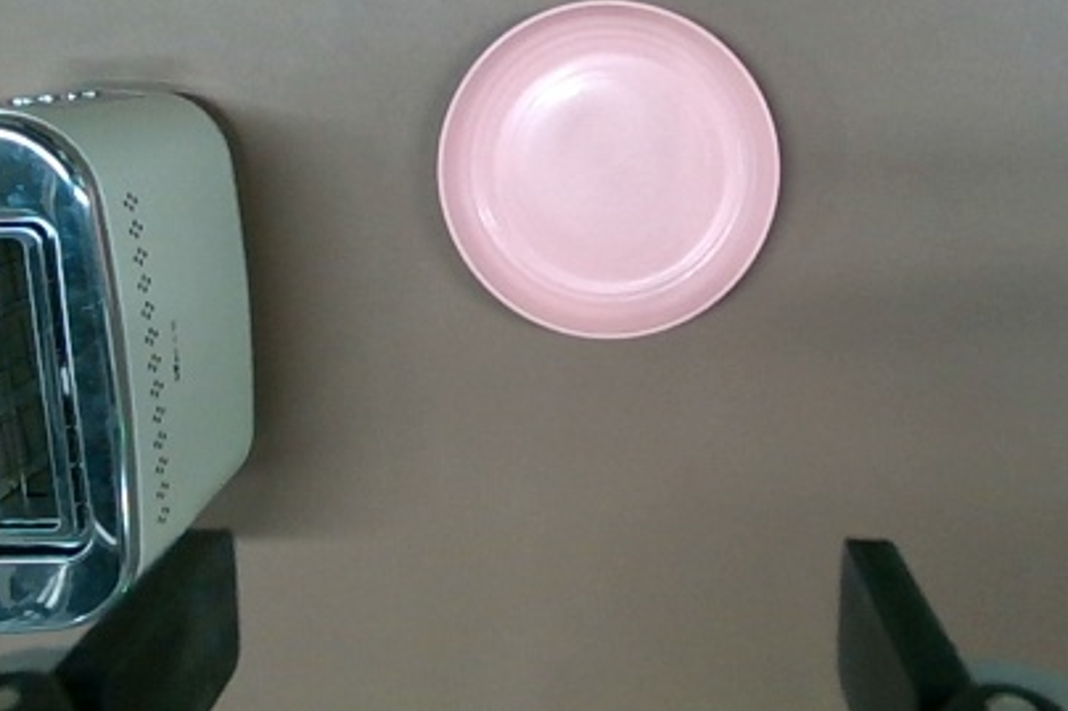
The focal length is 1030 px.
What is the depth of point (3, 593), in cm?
48.5
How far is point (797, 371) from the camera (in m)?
0.63
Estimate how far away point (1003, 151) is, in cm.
60.8
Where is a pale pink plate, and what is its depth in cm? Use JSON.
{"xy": [611, 167], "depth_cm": 61.6}
